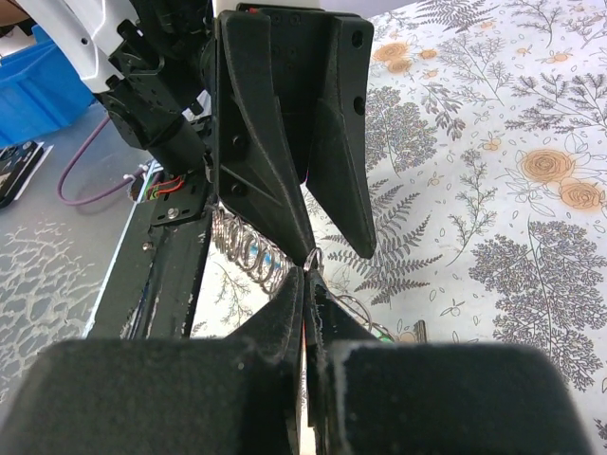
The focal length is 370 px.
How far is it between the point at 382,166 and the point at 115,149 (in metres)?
0.46

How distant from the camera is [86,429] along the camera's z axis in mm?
30

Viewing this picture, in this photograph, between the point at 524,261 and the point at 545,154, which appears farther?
the point at 545,154

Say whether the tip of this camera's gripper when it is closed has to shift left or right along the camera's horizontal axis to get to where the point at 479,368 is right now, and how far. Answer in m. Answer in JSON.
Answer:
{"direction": "right", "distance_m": 0.016}

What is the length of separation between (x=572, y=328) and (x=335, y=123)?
20.6 cm

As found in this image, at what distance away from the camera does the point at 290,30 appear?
0.589 feet

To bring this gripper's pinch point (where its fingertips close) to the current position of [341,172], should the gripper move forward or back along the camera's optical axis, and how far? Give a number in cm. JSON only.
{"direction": "forward", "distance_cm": 4.8}

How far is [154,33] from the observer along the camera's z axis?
255 mm

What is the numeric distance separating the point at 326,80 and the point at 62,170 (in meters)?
0.61

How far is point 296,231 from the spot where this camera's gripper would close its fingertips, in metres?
0.03

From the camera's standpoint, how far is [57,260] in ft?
1.58

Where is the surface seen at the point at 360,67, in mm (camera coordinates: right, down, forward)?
(28, -85, 191)

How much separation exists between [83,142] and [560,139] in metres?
0.72

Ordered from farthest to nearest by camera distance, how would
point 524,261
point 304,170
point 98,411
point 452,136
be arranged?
point 452,136 → point 524,261 → point 304,170 → point 98,411

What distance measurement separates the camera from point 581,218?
0.28 meters

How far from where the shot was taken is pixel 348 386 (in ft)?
0.11

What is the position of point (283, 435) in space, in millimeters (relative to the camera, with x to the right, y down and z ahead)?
(-4, 35, 64)

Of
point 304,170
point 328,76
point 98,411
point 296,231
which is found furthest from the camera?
point 304,170

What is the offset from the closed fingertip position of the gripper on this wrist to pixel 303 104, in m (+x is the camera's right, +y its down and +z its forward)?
(-0.001, -0.089, 0.057)

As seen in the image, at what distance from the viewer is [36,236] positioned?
53.2 cm

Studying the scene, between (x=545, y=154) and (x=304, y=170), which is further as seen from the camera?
(x=545, y=154)

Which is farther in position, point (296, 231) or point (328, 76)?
point (328, 76)

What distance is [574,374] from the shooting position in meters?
0.23

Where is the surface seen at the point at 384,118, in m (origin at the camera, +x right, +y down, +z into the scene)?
(0.089, -0.131, 0.426)

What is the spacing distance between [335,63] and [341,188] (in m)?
0.06

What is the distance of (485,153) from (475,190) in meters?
0.05

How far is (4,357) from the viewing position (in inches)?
15.98
